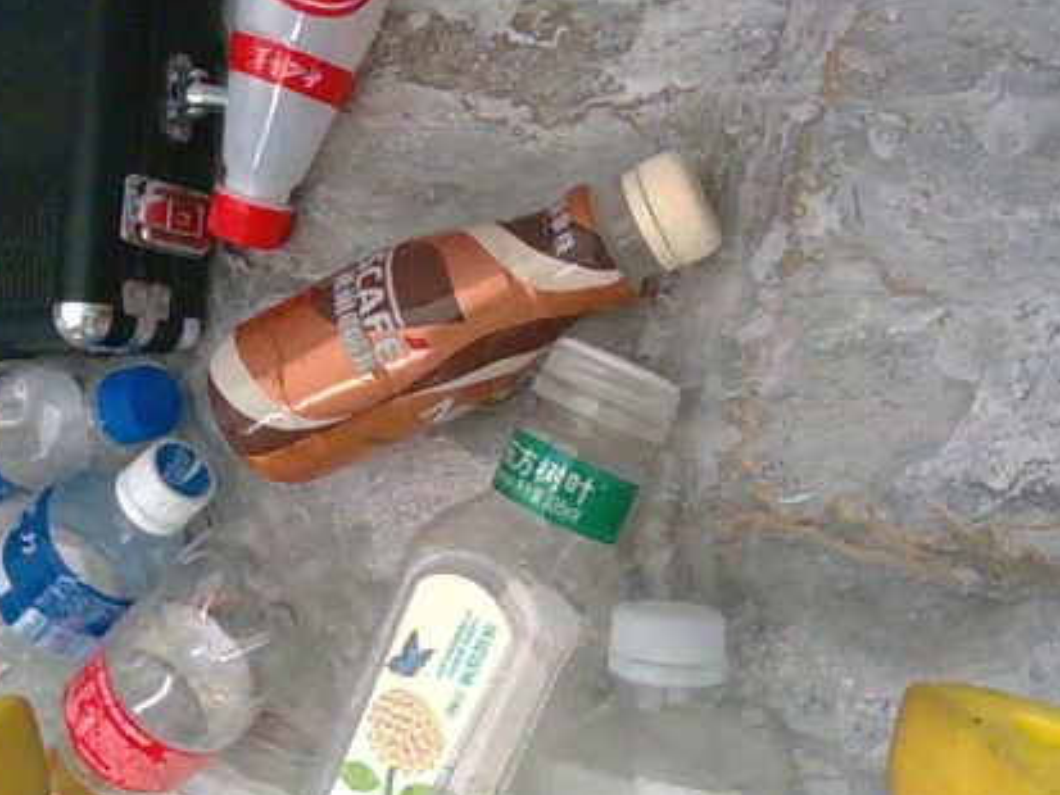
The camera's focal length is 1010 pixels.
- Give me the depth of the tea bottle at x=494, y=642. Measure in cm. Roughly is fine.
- 26 cm
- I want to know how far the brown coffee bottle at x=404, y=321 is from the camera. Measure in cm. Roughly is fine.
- 29 cm
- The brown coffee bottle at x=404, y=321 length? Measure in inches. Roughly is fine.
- 6 in
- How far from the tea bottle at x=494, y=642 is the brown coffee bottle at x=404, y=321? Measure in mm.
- 94 mm
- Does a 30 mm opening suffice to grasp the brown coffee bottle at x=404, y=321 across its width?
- No
